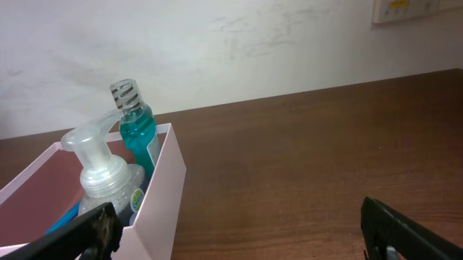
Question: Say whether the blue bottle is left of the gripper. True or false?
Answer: true

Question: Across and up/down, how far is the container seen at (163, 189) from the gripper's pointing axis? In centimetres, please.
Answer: You'd move 8.1 cm to the left and 11.3 cm down.

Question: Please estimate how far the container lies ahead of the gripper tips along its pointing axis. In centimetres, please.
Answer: That'd be 15.6 cm.

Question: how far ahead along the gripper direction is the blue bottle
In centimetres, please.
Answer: 18.8 cm or so.

